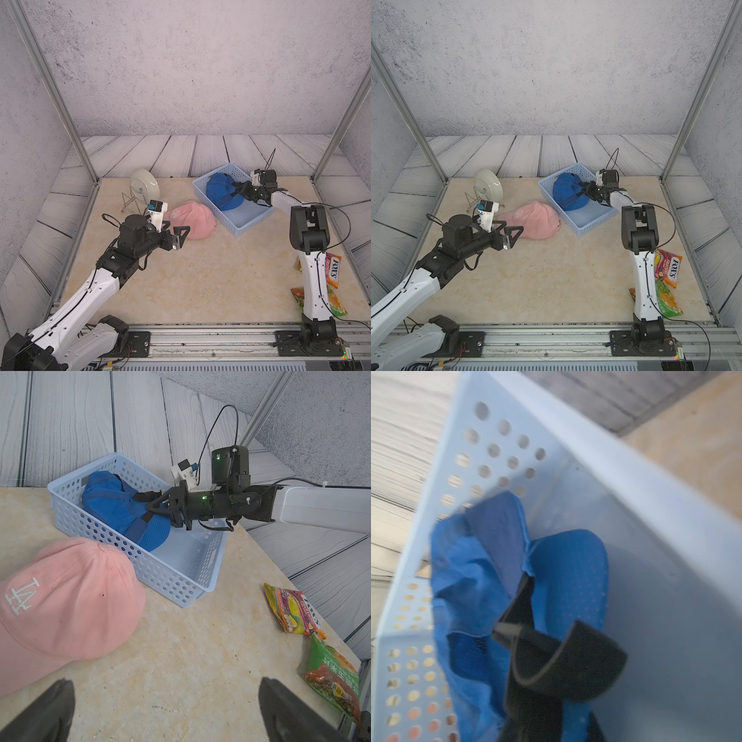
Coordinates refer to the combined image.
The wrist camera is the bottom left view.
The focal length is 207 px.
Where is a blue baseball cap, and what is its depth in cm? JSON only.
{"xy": [116, 506], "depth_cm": 42.7}
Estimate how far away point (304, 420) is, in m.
0.610
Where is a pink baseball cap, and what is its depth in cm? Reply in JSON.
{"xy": [37, 616], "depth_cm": 22.8}
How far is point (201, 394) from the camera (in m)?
0.537
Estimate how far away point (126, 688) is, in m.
0.292
